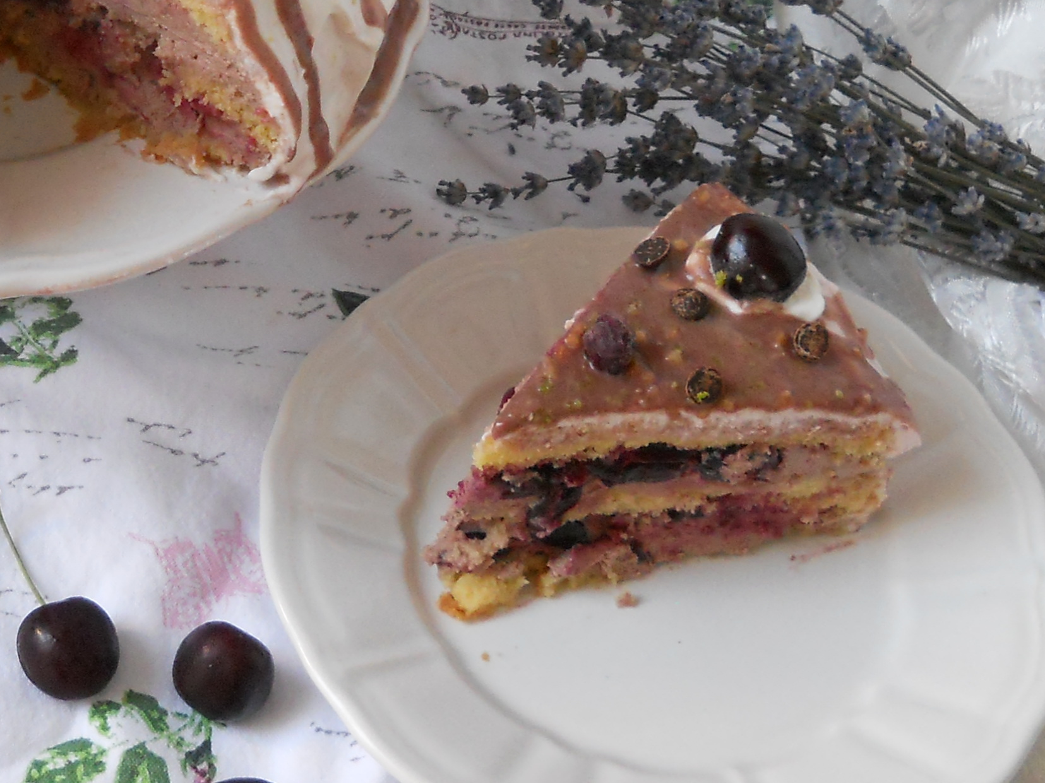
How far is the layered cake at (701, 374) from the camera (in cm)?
61.3
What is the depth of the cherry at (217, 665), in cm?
60.6
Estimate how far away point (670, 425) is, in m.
0.576
